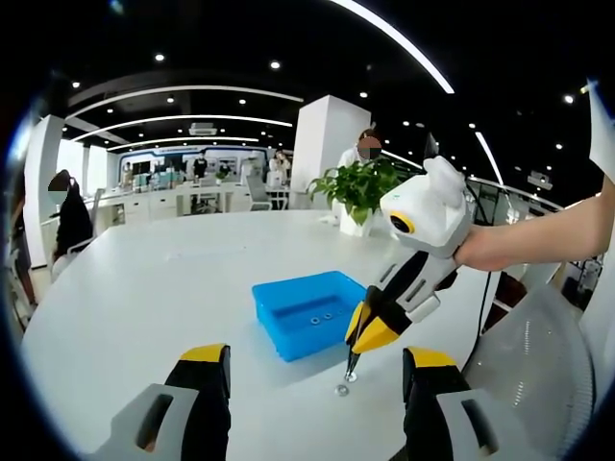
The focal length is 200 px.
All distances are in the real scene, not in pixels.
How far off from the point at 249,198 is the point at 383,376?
246.5 cm

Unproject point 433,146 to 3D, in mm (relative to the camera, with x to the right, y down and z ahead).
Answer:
(1085, -978, 1509)

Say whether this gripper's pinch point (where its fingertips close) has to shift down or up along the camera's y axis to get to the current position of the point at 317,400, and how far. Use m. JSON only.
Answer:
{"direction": "down", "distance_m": 0.107}

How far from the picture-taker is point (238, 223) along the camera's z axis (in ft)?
2.733

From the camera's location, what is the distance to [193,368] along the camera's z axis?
0.069 meters

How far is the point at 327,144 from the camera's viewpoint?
278.8 centimetres

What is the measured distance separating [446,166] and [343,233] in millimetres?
708

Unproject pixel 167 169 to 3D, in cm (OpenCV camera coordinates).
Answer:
(-357.3, -190.4, 352.6)

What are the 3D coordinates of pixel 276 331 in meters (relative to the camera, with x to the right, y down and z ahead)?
(-0.050, 0.096, 0.220)

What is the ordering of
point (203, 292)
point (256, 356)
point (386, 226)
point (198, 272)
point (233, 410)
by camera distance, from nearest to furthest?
1. point (233, 410)
2. point (256, 356)
3. point (203, 292)
4. point (198, 272)
5. point (386, 226)

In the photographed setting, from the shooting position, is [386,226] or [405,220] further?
[386,226]

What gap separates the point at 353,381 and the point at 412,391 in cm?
17.7

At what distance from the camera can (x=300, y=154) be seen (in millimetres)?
3217

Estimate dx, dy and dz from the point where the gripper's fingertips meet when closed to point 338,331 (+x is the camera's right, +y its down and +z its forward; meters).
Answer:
(0.023, 0.052, 0.141)

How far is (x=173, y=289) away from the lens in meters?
0.325

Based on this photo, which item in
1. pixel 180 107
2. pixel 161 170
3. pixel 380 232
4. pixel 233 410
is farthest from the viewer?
pixel 161 170

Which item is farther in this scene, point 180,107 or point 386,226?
point 180,107

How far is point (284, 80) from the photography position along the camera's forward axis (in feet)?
7.548

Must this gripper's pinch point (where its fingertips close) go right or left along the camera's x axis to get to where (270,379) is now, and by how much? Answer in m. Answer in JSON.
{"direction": "left", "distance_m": 0.060}

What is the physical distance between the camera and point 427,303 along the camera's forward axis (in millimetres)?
156

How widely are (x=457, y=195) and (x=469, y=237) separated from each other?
5.0 centimetres

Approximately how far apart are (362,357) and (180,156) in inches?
211.85

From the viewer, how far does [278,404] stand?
167mm

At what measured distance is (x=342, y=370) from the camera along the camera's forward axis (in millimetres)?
225

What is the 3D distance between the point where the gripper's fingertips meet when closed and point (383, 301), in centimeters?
10.1

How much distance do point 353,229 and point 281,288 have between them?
562 millimetres

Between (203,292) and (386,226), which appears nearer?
(203,292)
